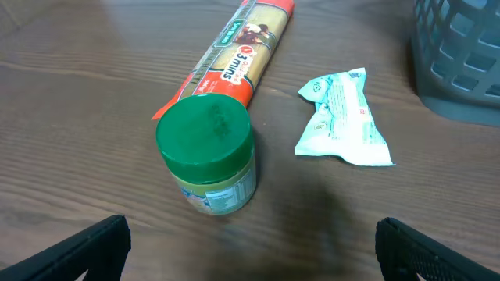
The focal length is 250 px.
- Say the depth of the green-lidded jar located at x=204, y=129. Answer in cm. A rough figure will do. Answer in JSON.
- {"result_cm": 17}
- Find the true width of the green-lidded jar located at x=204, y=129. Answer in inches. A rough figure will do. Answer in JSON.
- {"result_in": 2}
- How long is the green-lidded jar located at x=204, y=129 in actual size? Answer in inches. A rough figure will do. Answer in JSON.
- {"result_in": 4}
